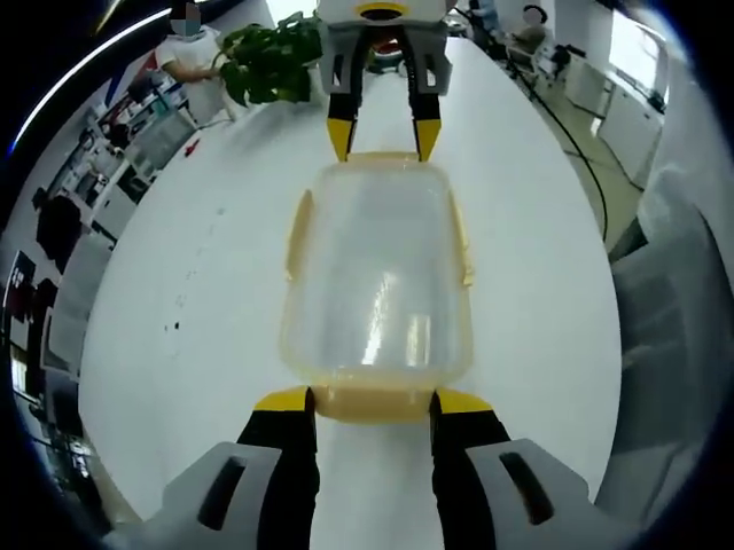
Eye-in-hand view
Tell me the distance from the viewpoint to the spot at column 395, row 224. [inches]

8.5

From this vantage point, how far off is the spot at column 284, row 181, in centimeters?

35.4

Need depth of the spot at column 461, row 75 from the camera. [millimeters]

500

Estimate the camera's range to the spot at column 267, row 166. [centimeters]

38.8

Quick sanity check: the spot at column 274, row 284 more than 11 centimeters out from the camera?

yep

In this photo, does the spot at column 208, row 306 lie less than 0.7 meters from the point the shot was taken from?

yep

